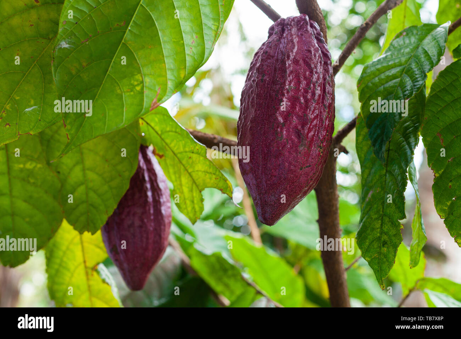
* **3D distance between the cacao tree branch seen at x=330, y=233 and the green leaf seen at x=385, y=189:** 15.4 cm.
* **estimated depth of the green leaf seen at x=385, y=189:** 48.3 cm.
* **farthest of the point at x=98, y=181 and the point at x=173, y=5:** The point at x=98, y=181.
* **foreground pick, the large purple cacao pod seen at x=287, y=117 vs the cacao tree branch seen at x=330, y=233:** The large purple cacao pod.
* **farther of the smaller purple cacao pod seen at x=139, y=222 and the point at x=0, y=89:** The smaller purple cacao pod seen at x=139, y=222.
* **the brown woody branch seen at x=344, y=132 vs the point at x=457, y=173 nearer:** The point at x=457, y=173.
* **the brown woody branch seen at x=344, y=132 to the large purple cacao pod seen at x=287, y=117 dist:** 13.9 cm.
